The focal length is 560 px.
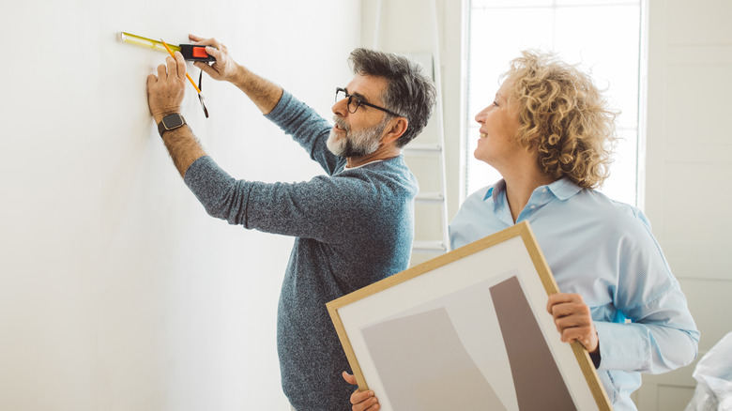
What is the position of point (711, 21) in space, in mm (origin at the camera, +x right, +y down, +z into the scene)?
(1883, -1004, 3062)

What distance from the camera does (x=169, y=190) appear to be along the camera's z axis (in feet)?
4.78

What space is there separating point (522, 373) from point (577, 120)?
542 mm

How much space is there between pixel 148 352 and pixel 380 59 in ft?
3.27

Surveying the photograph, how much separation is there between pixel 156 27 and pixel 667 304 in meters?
1.31

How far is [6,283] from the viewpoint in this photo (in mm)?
962

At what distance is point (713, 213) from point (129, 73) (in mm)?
3065

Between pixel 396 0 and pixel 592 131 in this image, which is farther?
pixel 396 0

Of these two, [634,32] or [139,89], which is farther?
[634,32]

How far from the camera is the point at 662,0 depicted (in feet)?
10.2

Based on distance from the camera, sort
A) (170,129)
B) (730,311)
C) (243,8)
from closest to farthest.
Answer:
(170,129) → (243,8) → (730,311)

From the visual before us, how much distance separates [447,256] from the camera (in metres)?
1.05

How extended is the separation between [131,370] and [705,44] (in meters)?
3.23

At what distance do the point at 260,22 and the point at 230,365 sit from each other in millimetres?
1177

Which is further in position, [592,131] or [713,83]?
[713,83]

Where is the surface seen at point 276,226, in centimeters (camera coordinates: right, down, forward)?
(-21, 5, 132)

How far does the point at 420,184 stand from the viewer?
11.3ft

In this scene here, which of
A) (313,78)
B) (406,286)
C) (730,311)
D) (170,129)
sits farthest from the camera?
(730,311)

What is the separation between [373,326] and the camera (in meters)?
1.12

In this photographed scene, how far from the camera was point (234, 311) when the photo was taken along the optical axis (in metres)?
1.88

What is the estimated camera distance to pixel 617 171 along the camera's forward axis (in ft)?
11.3

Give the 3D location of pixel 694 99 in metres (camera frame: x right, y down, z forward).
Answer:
(1.81, -0.58, 3.09)

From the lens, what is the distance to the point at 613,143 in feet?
4.57
